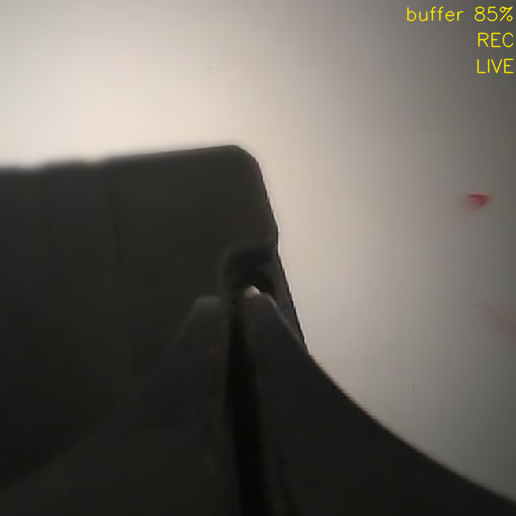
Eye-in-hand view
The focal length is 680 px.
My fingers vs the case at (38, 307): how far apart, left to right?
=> left 10.3 centimetres
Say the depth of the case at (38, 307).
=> approximately 36.7 centimetres
